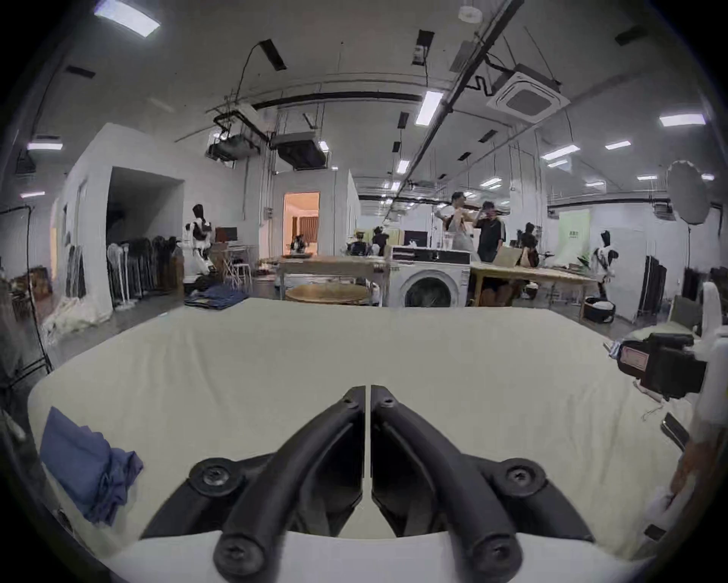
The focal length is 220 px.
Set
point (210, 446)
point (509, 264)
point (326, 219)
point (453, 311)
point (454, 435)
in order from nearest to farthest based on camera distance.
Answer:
point (210, 446), point (454, 435), point (453, 311), point (509, 264), point (326, 219)

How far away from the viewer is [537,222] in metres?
5.01

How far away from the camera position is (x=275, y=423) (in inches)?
11.49

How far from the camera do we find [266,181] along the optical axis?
5.36 m

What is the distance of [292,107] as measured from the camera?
463.0 cm

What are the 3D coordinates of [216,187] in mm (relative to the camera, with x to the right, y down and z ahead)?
(-3752, -2647, 4233)

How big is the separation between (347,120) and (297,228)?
4.10m

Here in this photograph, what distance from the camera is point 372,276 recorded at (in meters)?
1.67

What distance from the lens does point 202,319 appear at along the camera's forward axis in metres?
0.67

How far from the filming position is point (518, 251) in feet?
5.52

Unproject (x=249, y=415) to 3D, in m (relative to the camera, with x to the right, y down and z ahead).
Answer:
(-0.194, 0.209, 0.294)

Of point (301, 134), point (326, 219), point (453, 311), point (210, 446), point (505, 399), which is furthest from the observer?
point (326, 219)

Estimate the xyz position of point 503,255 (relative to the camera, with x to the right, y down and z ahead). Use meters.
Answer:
(1.275, -0.334, 1.703)

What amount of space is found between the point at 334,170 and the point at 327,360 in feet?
21.47

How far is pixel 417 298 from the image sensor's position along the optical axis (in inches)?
60.39

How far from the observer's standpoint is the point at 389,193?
27.893ft

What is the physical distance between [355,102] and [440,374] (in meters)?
7.11

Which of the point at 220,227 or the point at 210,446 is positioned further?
the point at 220,227

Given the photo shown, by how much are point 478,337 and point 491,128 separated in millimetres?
8277

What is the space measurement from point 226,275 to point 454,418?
186.99 inches

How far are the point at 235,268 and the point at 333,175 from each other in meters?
3.92

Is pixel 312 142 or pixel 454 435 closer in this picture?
pixel 454 435
